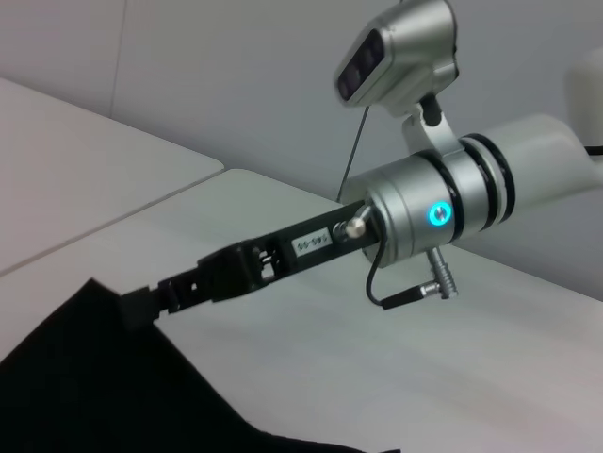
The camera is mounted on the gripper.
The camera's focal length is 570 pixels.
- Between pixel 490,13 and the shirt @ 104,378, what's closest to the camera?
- The shirt @ 104,378.
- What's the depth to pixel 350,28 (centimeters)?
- 74.8 cm.
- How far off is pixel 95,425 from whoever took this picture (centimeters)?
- 32.8 cm.
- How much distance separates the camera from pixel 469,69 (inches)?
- 28.6 in.
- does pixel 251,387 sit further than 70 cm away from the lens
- No.
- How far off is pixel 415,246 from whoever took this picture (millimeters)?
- 317 mm.
